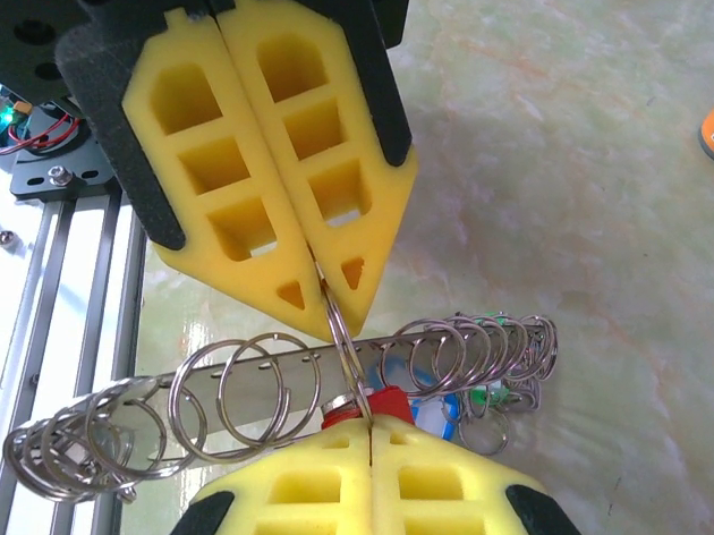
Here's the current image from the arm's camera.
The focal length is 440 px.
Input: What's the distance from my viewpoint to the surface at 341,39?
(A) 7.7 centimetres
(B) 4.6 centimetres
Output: A
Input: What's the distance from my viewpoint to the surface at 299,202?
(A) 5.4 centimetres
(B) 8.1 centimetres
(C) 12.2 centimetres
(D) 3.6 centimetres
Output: B
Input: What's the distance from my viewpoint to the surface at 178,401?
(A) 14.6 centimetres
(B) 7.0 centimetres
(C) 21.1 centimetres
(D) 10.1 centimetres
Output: D
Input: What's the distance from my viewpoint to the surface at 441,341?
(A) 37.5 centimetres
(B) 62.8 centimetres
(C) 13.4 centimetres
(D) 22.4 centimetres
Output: C
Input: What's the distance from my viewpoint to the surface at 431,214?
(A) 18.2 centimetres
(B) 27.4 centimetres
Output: B
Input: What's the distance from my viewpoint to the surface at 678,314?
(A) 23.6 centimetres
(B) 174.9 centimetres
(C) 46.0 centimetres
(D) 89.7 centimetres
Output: A
